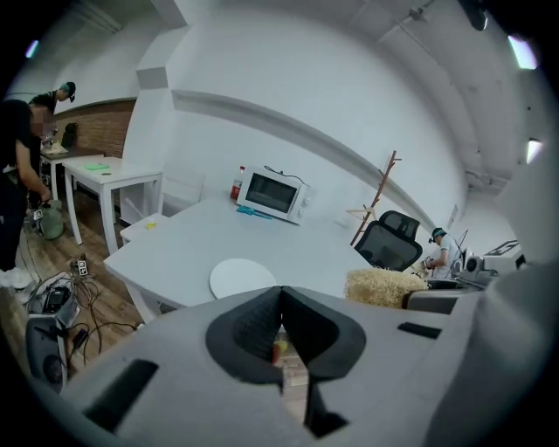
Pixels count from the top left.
what is distance between the spot at (365, 237) and the spot at (191, 121)
(in cm)
Answer: 190.1 centimetres
Compared with the spot at (378, 195), is the spot at (191, 121) closer to the camera?
Answer: yes
Roughly how far is the spot at (378, 195) from the spot at (267, 136) in the actual scene, in cm?
Answer: 120.1 centimetres
distance camera the spot at (267, 136)
(in cm)
Answer: 103.7 centimetres
What's the camera depth reading for the spot at (365, 237), in cm?
Answer: 105.4 centimetres
Please tell me the depth of the spot at (355, 160) as seen from the camera. (in cm)
Answer: 116.8 centimetres
Would you say the spot at (193, 154) lies more than 71 centimetres from where the camera is?
Answer: yes
